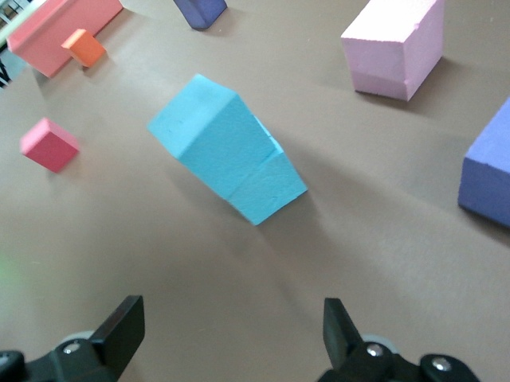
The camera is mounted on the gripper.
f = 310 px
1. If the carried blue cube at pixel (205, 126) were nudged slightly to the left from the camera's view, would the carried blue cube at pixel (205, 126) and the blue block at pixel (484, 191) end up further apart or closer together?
Further apart
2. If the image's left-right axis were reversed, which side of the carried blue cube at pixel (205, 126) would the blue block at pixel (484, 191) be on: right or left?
Left
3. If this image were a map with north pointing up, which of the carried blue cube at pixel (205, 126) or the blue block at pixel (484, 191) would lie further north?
The carried blue cube
